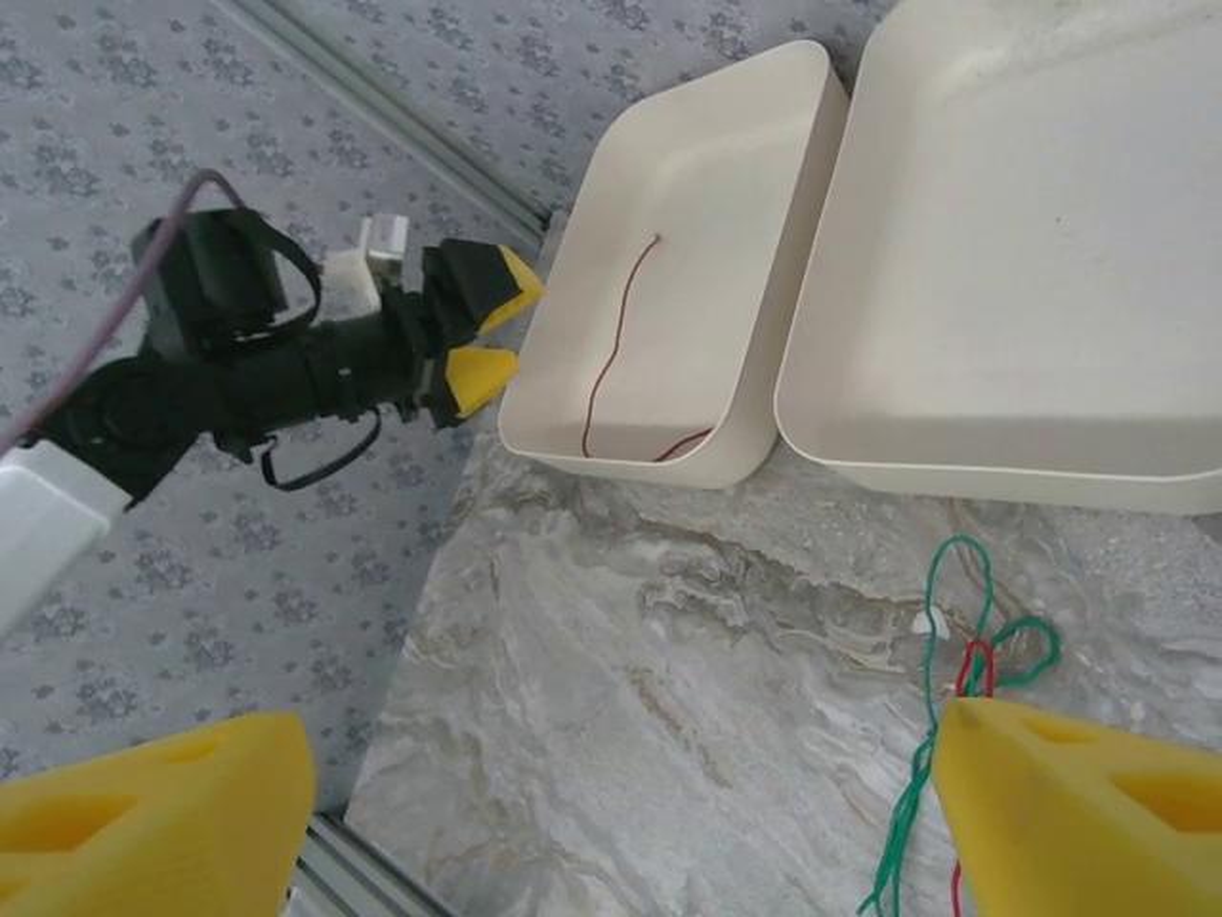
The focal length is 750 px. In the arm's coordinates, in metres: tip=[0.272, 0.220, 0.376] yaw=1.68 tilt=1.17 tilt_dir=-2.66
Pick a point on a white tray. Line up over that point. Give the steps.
White tray: pixel (1007, 335)
Going straight down, the gripper lands at: (1175, 879)
Gap right in the picture ≈ 0.023 m, after correcting for the viewing angle (in raw pixels, the point is left of the landing spot)
Gap up in the picture ≈ 0.288 m
Picture right, in the arm's axes = (cos(yaw), sin(yaw)) = (cos(1.68), sin(1.68)) = (-0.109, 0.994)
Picture up, in the arm's axes = (-sin(yaw), cos(yaw)) = (-0.994, -0.109)
Move = gap right · picture right + gap up · picture up = 0.023 · (-0.109, 0.994) + 0.288 · (-0.994, -0.109) = (-0.289, -0.009) m
New position = tip + move = (0.272, 0.220) + (-0.289, -0.009) = (-0.017, 0.211) m
Length of the move = √((-0.289)² + (-0.009)²) = 0.289 m
Lined up already (within 0.02 m)? 0.289 ≥ 0.02, so no
